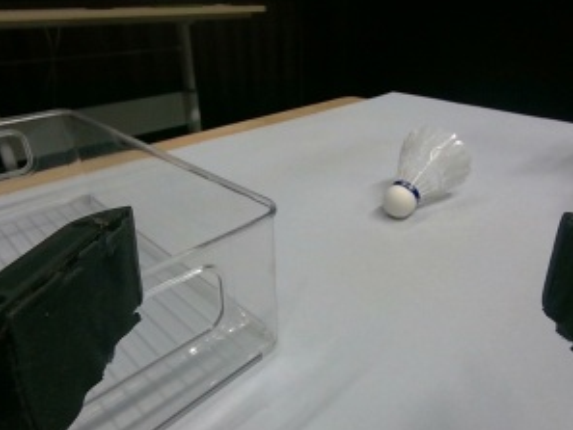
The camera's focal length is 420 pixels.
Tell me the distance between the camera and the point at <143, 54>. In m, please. 1.832m
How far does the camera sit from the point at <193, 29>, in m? 2.207m
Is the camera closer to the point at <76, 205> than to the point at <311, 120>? yes
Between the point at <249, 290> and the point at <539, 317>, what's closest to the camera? the point at <249, 290>
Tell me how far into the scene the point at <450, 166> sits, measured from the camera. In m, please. 0.335m
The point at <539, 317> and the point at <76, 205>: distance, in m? 0.352m
